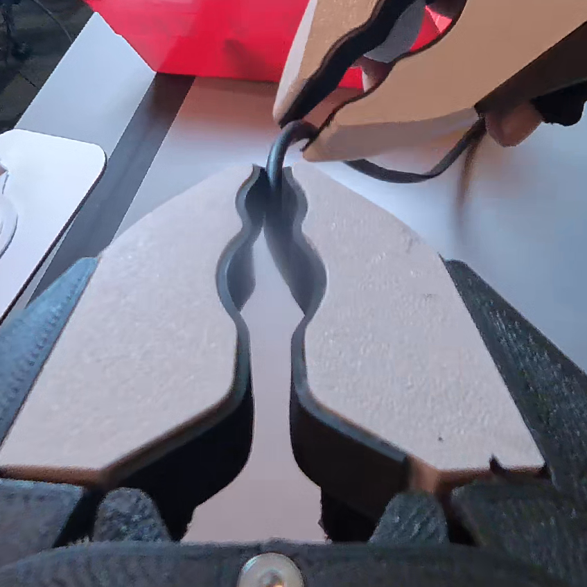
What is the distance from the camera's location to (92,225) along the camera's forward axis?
1.395 feet

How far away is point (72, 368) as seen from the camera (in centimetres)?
7.7

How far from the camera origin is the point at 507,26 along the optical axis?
145 mm

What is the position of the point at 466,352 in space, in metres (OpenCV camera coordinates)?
(0.024, 0.007, 0.081)

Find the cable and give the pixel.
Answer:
(278, 152)

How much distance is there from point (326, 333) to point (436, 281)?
0.87 inches

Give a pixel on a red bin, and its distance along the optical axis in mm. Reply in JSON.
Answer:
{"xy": [178, 19], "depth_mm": 385}

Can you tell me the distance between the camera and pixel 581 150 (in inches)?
12.42

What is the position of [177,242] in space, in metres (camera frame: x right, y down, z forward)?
(-0.021, -0.010, 0.098)

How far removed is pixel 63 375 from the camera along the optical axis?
76mm

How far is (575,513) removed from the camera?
0.065m

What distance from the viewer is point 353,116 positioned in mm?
164

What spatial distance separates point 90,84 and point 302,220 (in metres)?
0.496

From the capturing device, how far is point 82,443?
6.9 cm
